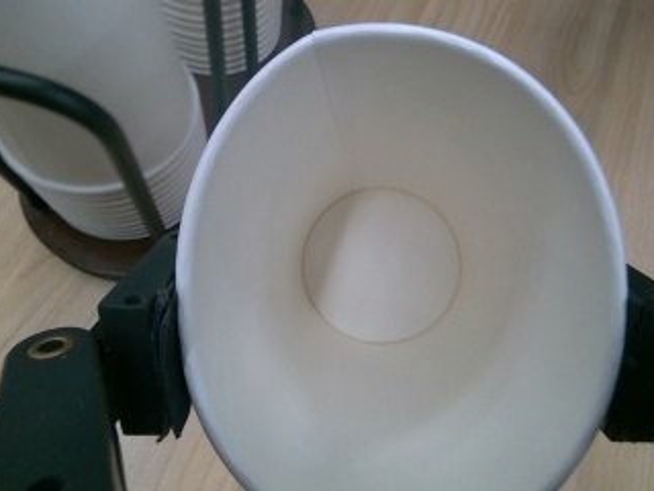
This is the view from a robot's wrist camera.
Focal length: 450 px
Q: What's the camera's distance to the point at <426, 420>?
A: 3.5 inches
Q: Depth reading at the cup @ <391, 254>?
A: 5.2 inches
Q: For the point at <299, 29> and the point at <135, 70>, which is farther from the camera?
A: the point at <299, 29>
